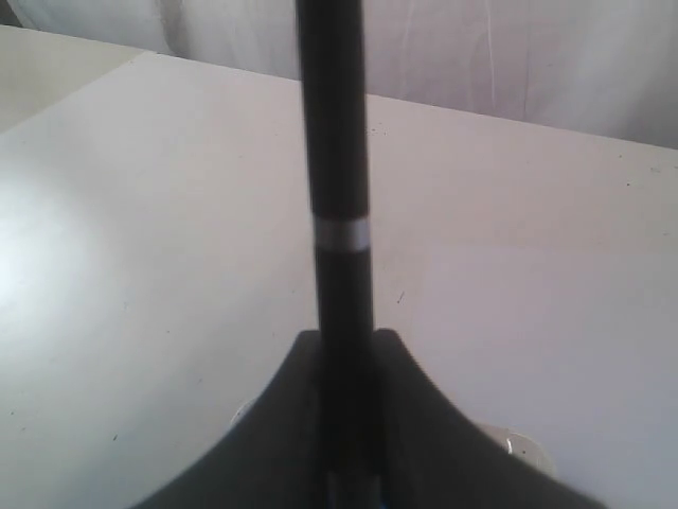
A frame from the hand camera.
Question: Depth of the spot at pixel 47,128 from the viewer?
(A) 93 centimeters (B) 52 centimeters (C) 292 centimeters (D) 165 centimeters
Answer: A

Question: From where this photo was taken, how far away is the spot at pixel 504,99?
(A) 133 centimeters (B) 40 centimeters (C) 243 centimeters (D) 73 centimeters
Answer: D

Question: Of the two, the spot at pixel 33,88 and the spot at pixel 263,152, which one is farther back?
(A) the spot at pixel 33,88 (B) the spot at pixel 263,152
Answer: A

Question: distance from camera to the spot at pixel 617,189?
(A) 99 centimeters (B) 14 centimeters (C) 51 centimeters (D) 27 centimeters
Answer: C

